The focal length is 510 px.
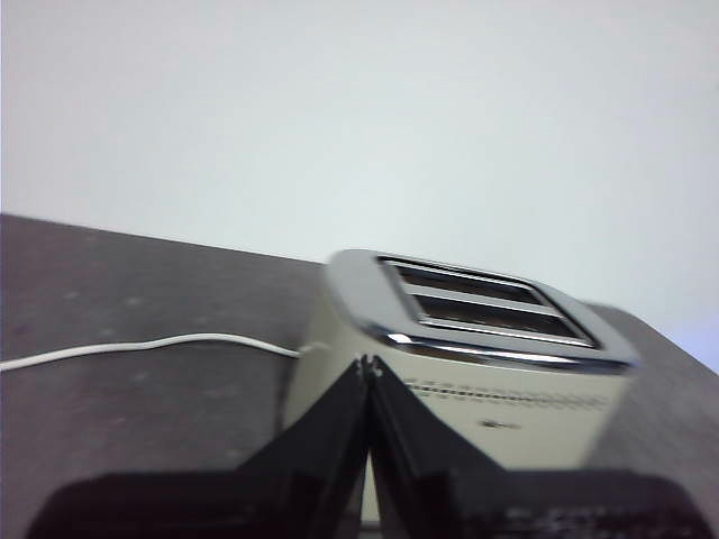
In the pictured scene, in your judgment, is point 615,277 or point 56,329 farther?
point 615,277

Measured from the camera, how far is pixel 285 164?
79.1 centimetres

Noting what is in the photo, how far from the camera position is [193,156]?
2.462 feet

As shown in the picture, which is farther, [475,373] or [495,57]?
[495,57]

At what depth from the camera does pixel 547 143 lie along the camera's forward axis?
881 mm

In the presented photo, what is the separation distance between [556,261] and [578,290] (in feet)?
0.328

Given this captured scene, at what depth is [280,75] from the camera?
729 mm

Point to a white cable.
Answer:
[147,347]

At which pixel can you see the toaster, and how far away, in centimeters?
(472,359), 32.7 centimeters

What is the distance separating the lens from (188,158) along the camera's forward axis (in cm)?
75.0

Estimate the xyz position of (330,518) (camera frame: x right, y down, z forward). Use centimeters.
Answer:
(-0.6, 3.9, 8.1)

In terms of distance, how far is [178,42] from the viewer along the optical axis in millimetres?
679

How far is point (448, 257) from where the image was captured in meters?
0.945

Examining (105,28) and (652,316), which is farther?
(652,316)

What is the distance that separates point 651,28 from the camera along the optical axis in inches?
32.56

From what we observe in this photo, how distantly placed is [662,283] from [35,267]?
1.141m

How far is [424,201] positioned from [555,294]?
42.6cm

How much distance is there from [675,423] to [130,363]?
0.701 meters

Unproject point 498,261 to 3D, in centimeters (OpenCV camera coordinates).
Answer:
(25.0, -1.7, 97.9)
